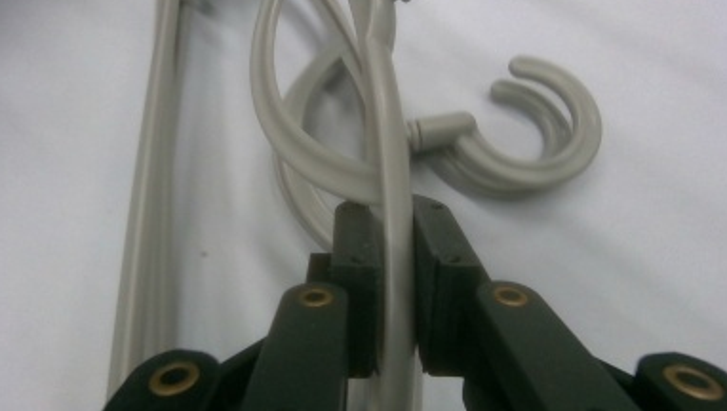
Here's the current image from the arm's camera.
### Say how much deeper the surface at (x=136, y=151) sits than the surface at (x=530, y=341). I need it in centimeters. Answer in JSON.
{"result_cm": 14.4}

### Does the camera see the surface at (x=450, y=23) at a greater distance than the surface at (x=56, y=288)? Answer in JSON.
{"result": true}

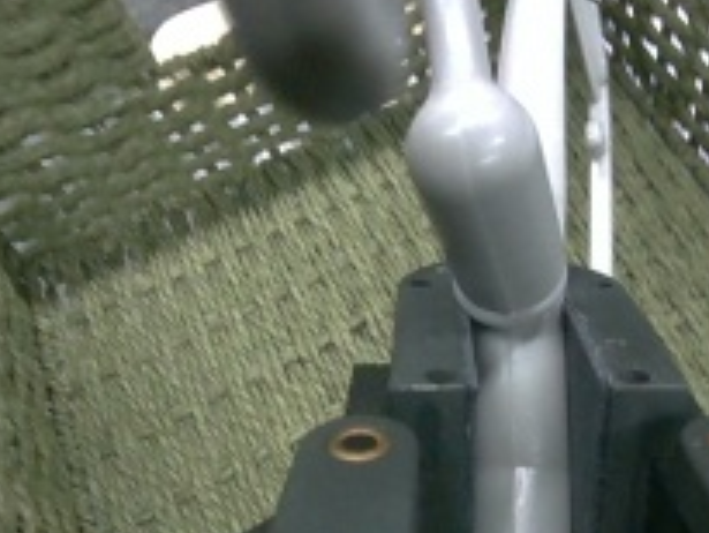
### Say how much deeper the surface at (x=651, y=226) sits than the surface at (x=510, y=406). I need it in centimeters. Answer in JSON.
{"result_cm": 17.7}

### Does the camera see the surface at (x=146, y=493) at a greater distance than the surface at (x=530, y=444)? Answer in JSON.
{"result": true}

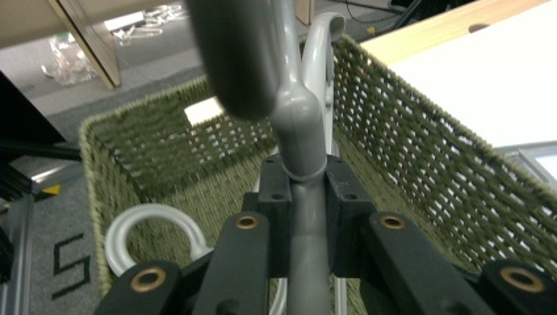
### Say how much deeper the surface at (x=47, y=166) sits than the surface at (x=279, y=272). I need it in centimeters. Answer in JSON.
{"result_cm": 101.8}

### Does the camera see the surface at (x=375, y=82) at a greater distance than the surface at (x=468, y=84)? Answer in JSON.
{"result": false}

